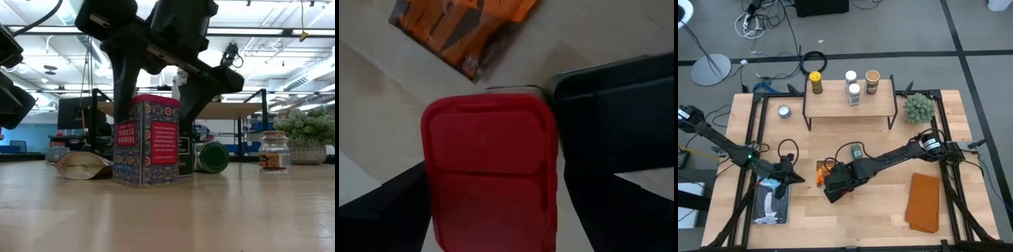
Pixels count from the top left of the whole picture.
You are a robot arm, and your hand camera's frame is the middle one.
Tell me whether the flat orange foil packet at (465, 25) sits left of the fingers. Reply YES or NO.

YES.

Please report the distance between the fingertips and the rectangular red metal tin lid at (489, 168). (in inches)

1.2 inches.

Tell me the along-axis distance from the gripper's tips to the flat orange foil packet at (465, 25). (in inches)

1.8 inches.

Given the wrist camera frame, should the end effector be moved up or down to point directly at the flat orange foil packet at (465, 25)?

Up.

